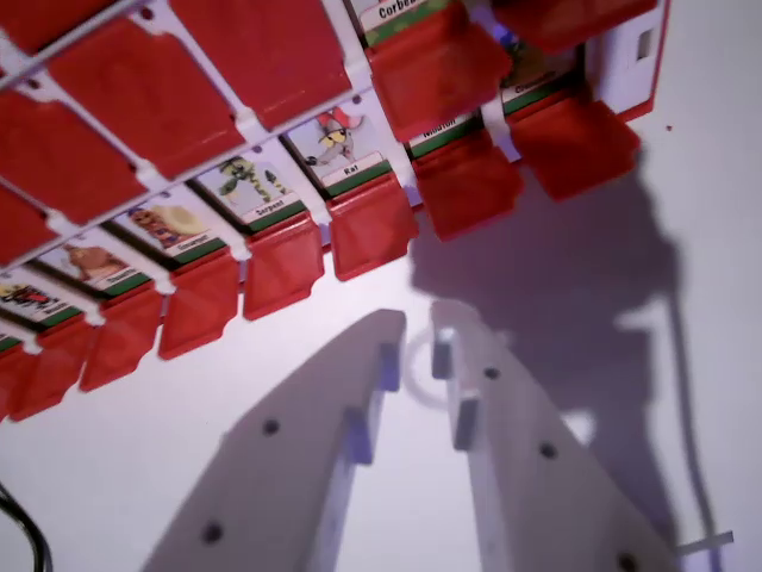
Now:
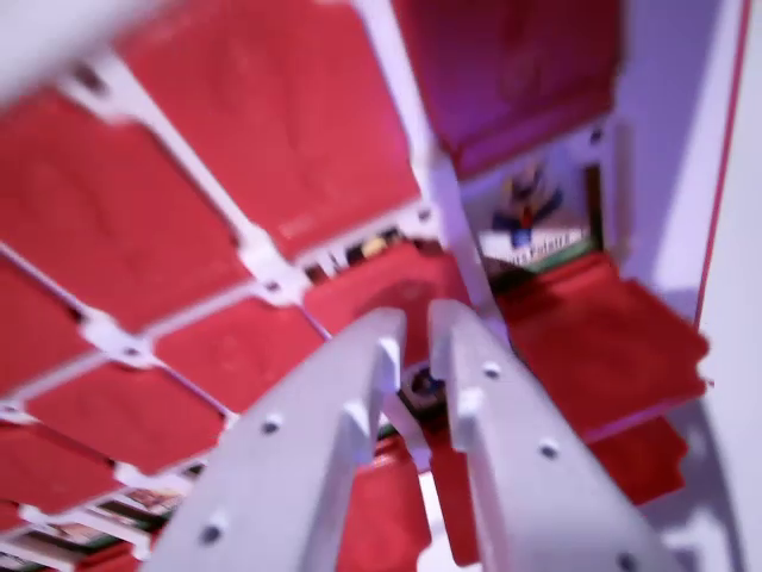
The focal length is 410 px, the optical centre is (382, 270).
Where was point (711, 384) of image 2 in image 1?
[668, 130]
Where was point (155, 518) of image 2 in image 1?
[171, 260]
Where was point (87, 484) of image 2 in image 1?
[111, 187]
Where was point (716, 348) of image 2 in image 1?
[677, 96]
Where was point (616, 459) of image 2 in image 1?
[578, 161]
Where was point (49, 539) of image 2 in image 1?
[73, 281]
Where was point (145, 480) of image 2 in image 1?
[165, 187]
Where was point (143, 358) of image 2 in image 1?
[156, 20]
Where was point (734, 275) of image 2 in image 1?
[702, 24]
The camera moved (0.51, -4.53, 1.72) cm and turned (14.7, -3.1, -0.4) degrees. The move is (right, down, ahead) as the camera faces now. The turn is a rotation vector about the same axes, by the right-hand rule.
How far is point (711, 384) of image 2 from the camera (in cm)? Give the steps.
Same point in image 1: (668, 130)
Lens distortion: small
With the camera's turn undone = (668, 130) rotated by (-14.7, 3.1, 0.4) degrees = (687, 239)
Shift in y = 239 − 384 = -145 px
Pixels from centre = 239 − 270 = -31 px
Depth = (focal length × move down − pixels from centre × move ahead) / shift = (410 × (-4.53) − (-31) × 1.72) / (-145) = (-1857.3 − (-53.32)) / (-145) = -1803.98 / (-145) = 12.4 cm
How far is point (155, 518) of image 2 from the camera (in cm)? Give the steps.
Same point in image 1: (171, 260)
Lens distortion: small
With the camera's turn undone = (171, 260) rotated by (-14.7, 3.1, 0.4) degrees = (193, 364)
Shift in y = 364 − 518 = -154 px
Pixels from centre = 364 − 270 = 94 px
Depth = (focal length × move down − pixels from centre × move ahead) / shift = (410 × (-4.53) − 94 × 1.72) / (-154) = (-1857.3 − 161.68) / (-154) = -2018.98 / (-154) = 13.1 cm
